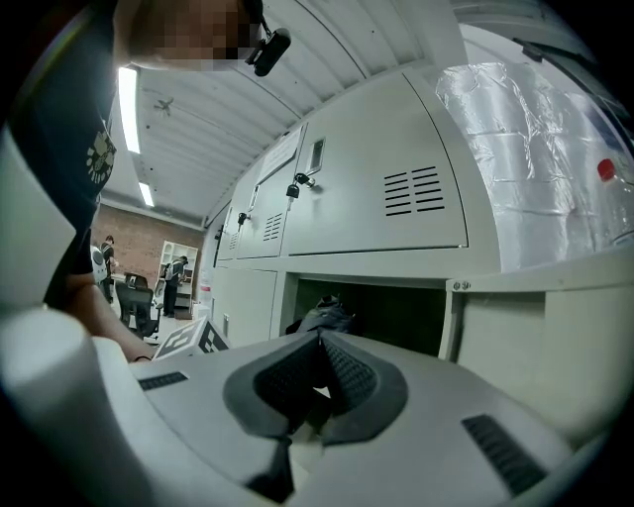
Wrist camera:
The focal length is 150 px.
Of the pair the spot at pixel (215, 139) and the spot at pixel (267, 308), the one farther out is the spot at pixel (215, 139).
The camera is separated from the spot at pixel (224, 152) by 1.6 m.
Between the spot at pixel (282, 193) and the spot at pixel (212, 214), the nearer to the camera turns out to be the spot at pixel (282, 193).
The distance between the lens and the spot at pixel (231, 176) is 2.2 m.
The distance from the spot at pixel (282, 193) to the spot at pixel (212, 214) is 4.3 m.
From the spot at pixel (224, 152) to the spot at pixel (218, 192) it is 1.2 m.
